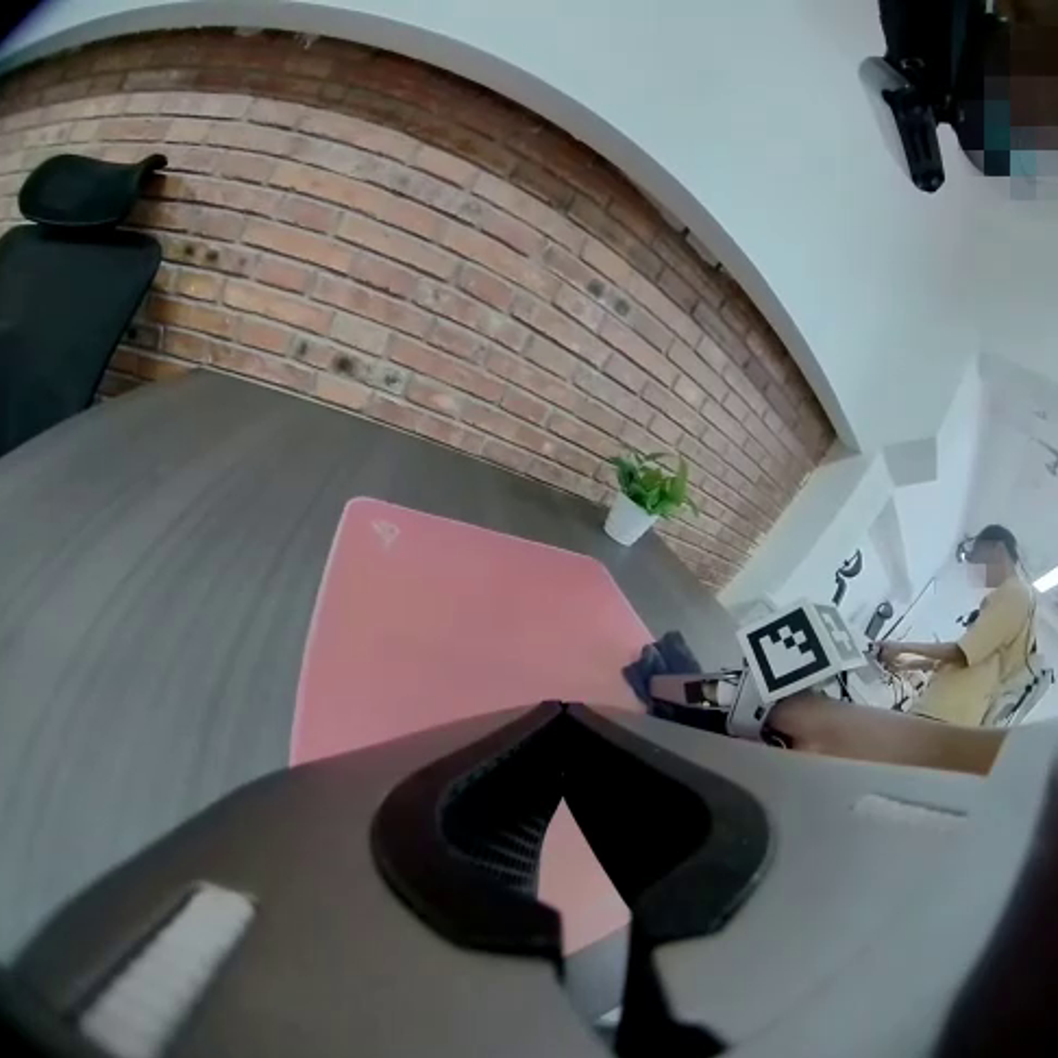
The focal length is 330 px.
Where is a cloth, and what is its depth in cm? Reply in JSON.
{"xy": [667, 656], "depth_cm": 35.2}
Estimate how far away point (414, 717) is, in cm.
20.0
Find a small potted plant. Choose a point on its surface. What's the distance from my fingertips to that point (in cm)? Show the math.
Where the fingertips would meet: at (584, 698), depth ≈ 11.0 cm
Small potted plant: at (651, 493), depth ≈ 68.5 cm
Forward = object depth - fingertip depth = 68.5 - 11.0 = 57.5 cm
Right of the fingertips ≈ 18.4 cm
Down from the fingertips ≈ -17.2 cm
Straight-line distance = √(forward² + right² + down²) = √(57.5² + 18.4² + (-17.2)²) = 62.8 cm
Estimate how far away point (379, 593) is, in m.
0.271
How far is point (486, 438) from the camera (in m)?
0.698
